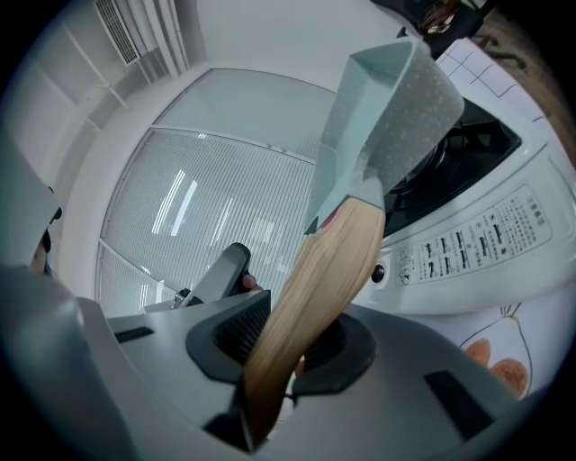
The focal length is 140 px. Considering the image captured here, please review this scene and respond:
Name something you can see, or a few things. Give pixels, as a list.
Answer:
- handle (314, 288)
- tilted pan (390, 108)

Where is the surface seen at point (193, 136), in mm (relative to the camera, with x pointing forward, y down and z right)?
(808, -707, -719)

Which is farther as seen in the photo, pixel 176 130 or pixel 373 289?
pixel 176 130

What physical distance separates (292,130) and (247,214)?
26.21 inches

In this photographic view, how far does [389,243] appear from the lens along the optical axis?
0.148m

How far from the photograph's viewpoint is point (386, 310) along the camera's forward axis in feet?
0.396

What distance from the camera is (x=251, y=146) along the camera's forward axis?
839 millimetres

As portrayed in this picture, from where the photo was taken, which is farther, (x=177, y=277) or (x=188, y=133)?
(x=188, y=133)

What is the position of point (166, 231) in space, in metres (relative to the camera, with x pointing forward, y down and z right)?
(0.707, 0.022, -0.781)

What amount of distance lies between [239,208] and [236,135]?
0.551m

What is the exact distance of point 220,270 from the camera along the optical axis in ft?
0.403

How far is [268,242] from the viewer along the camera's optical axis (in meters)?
0.774

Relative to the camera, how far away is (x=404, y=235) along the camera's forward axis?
12.8cm

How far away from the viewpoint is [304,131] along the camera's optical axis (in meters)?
0.837

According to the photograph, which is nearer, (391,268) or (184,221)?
(391,268)

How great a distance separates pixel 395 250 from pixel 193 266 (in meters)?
0.917

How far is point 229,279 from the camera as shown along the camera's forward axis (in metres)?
0.123

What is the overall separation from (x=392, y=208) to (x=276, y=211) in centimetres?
68.0
